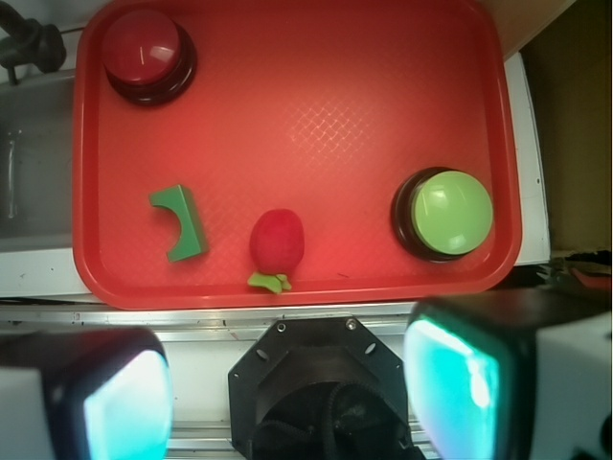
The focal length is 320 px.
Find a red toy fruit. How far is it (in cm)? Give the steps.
Pixel: (276, 240)
Edge pixels: (276, 292), (278, 210)
Size in the image = √((278 - 276)² + (292 - 210)²) = 82 px
Actual size ≈ 6.6 cm
Distance = focal length · actual size / size in the image = 320 · 6.6 / 82 = 25.8 cm
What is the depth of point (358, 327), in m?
0.264
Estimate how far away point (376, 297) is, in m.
0.276
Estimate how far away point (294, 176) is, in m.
0.289
